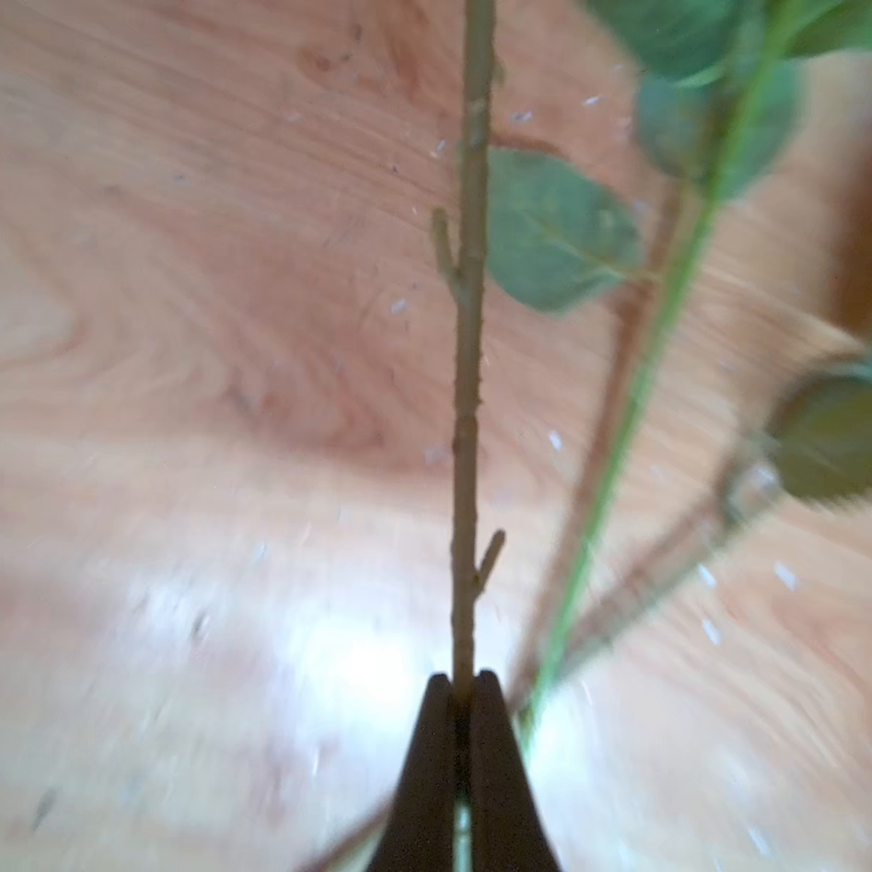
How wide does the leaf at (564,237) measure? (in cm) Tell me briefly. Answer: Width-wise, the leaf at (564,237) comes in at 4.0 centimeters.
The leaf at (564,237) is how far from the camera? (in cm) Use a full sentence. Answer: The photo places the leaf at (564,237) at a depth of 12.3 centimeters.
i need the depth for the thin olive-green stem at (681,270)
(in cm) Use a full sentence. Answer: Relative to the camera, the thin olive-green stem at (681,270) sits at a depth of 13.0 centimeters.
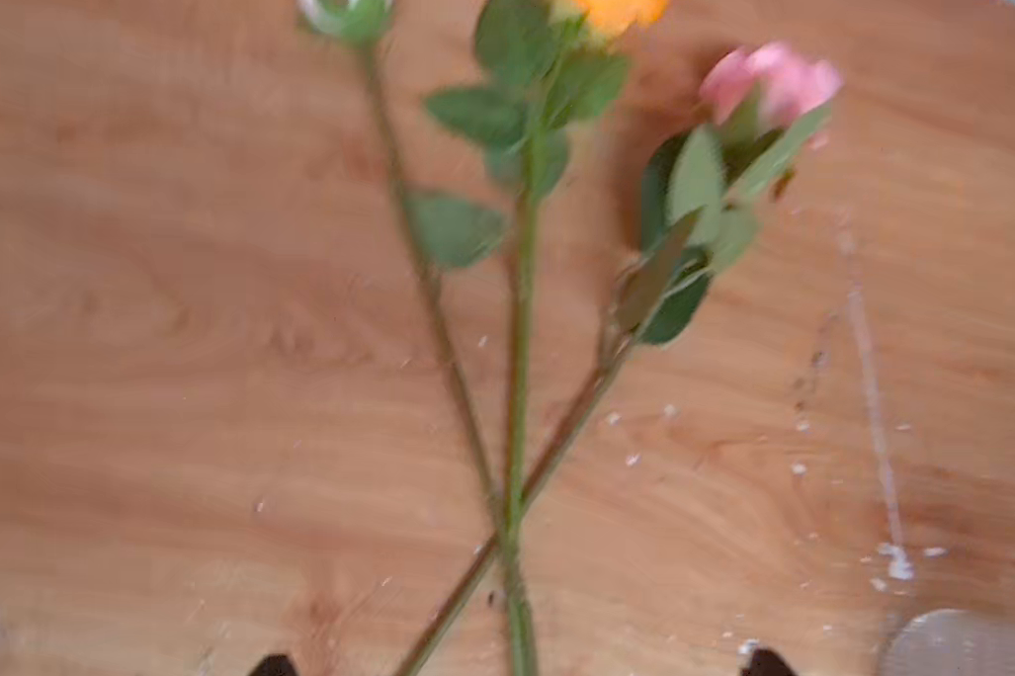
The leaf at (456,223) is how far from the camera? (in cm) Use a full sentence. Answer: The photo places the leaf at (456,223) at a depth of 30.0 centimeters.
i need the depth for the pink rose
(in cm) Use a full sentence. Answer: Relative to the camera, the pink rose sits at a depth of 31.4 centimeters.
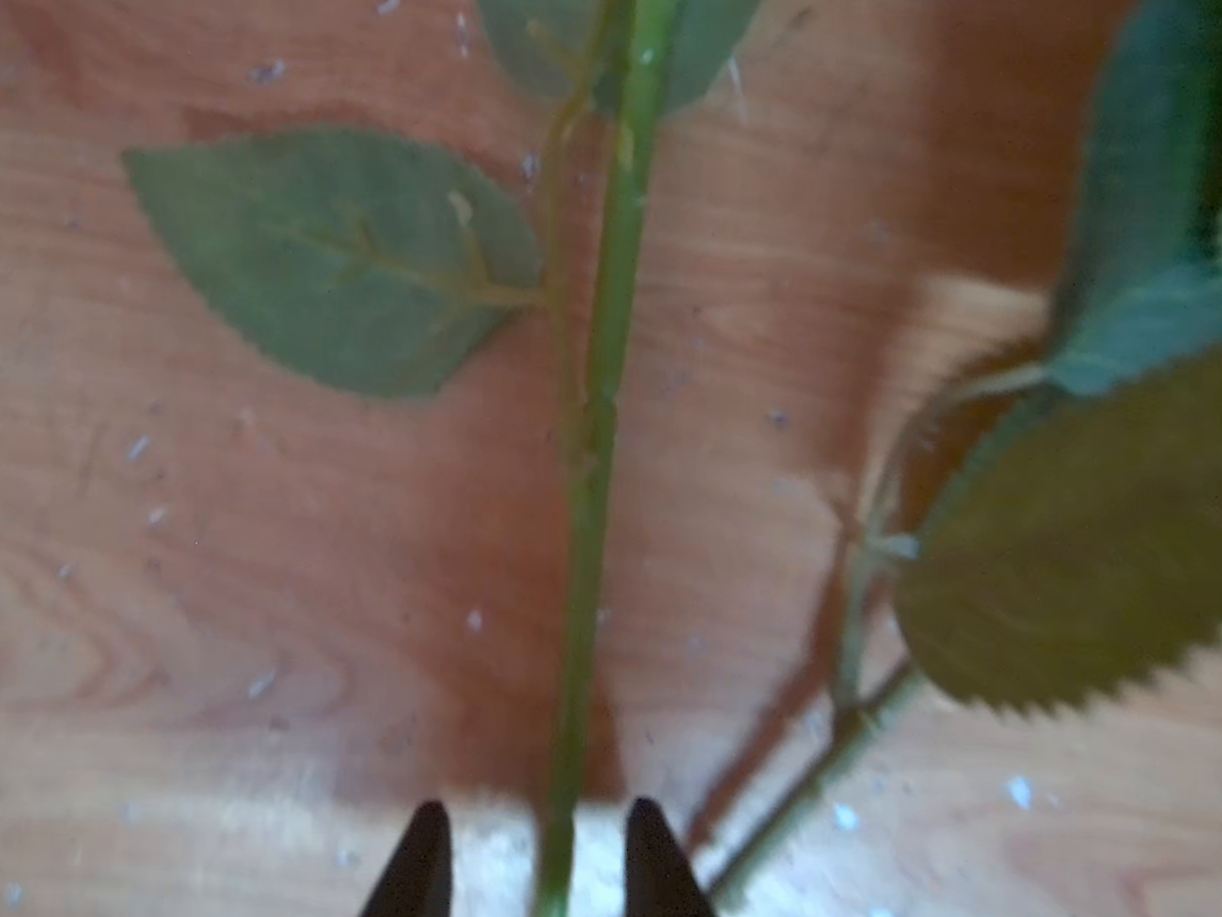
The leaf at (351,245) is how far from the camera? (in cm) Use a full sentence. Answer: The photo places the leaf at (351,245) at a depth of 9.2 centimeters.
